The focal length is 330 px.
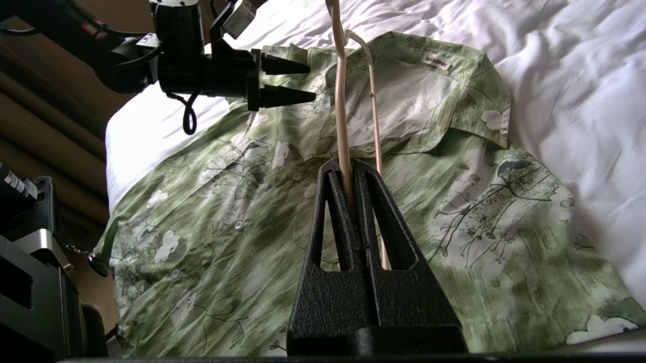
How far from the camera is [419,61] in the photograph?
49.6 centimetres

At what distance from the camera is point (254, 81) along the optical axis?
41.6 cm

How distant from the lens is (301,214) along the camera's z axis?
0.406m

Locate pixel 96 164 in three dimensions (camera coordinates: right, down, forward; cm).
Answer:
(-104.4, -8.5, 148.1)

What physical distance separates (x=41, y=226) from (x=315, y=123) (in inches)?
21.07

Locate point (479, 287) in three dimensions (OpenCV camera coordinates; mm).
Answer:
(133, 89, 278)

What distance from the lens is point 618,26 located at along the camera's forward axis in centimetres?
39.3

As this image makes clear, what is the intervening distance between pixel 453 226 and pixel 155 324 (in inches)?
14.57

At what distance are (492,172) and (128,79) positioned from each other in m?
0.455

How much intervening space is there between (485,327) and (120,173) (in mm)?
679

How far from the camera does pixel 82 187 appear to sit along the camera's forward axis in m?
1.456

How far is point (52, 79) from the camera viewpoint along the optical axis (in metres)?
1.299

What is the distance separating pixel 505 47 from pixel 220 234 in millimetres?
468

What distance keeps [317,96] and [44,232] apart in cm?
52.8

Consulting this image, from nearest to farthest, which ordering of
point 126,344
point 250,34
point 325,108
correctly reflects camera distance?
point 126,344, point 325,108, point 250,34

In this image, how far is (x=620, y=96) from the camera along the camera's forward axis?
1.109 ft

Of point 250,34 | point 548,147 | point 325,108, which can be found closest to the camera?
point 548,147

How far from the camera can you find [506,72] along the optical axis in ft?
1.367

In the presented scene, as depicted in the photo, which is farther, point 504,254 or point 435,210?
point 435,210

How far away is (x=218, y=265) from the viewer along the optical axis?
0.411m

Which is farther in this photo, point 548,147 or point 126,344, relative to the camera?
point 126,344

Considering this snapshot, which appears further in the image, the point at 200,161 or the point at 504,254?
the point at 200,161

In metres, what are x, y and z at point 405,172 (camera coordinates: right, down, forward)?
(0.097, -0.013, 0.392)
